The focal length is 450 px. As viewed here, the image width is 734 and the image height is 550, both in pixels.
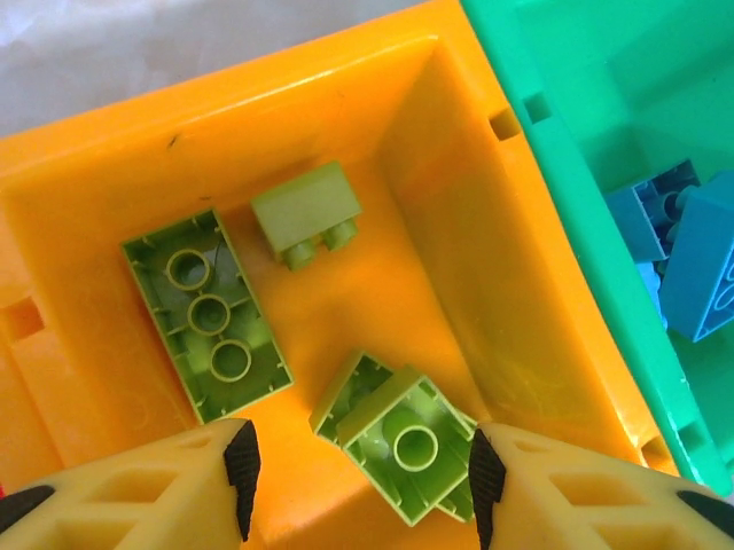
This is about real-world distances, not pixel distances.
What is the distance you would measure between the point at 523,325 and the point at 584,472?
0.201 ft

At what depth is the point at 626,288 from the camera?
109 millimetres

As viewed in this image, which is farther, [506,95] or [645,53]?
[645,53]

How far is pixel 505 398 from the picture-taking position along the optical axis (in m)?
0.160

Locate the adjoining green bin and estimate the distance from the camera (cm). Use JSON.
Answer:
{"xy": [575, 69], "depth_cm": 19.6}

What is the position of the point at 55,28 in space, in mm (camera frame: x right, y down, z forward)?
(-112, -92, 164)

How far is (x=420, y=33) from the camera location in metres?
0.106

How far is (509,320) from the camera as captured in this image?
133 millimetres

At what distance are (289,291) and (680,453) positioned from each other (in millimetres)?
127

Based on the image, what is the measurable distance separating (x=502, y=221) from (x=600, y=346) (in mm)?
38

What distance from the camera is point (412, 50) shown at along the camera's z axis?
0.354 ft

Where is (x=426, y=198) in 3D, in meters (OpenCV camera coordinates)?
(0.022, -0.027, 0.151)

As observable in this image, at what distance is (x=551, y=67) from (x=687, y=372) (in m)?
0.146

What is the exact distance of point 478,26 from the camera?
0.109m

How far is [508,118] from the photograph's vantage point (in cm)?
11.0

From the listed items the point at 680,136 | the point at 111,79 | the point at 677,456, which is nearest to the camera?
the point at 677,456

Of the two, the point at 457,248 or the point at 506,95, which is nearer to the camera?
the point at 506,95

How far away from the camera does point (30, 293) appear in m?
0.086
